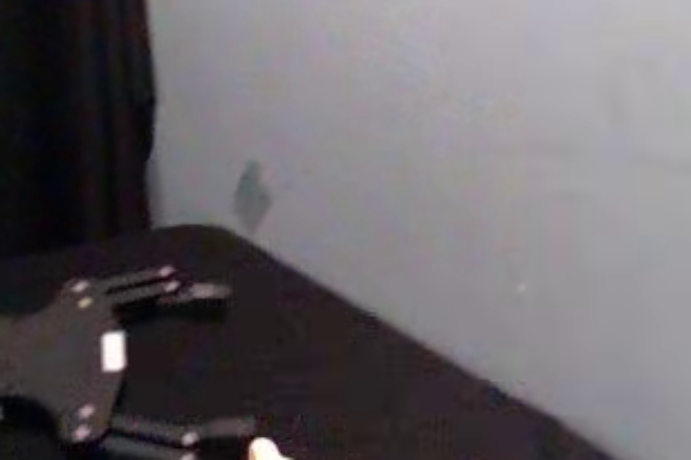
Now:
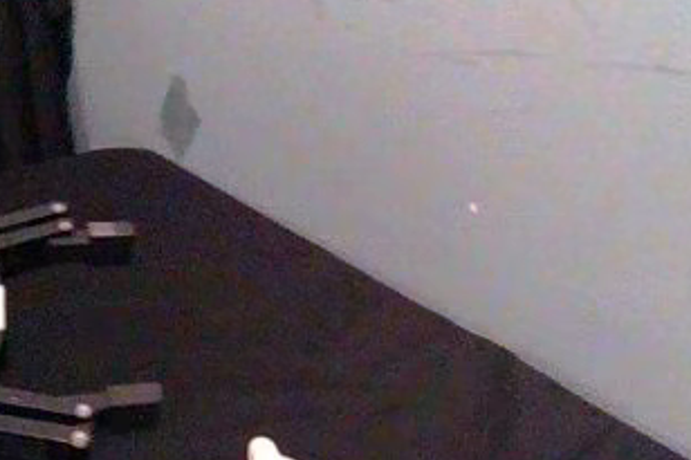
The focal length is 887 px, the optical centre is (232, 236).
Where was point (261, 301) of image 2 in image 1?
[327, 367]
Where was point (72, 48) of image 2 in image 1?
[155, 133]
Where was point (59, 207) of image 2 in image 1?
[166, 271]
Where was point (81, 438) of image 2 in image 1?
out of view
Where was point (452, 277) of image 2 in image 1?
[502, 350]
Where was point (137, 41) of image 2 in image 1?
[217, 129]
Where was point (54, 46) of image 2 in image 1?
[139, 130]
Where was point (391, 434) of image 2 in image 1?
out of view
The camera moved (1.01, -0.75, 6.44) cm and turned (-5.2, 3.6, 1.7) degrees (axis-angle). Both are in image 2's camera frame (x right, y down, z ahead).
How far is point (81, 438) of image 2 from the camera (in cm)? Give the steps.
Match in image 1: out of view, so can't triangulate
Depth by eye ≈ 28.0 cm
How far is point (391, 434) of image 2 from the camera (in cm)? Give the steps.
Match in image 1: out of view, so can't triangulate
Depth by eye ≈ 44.4 cm
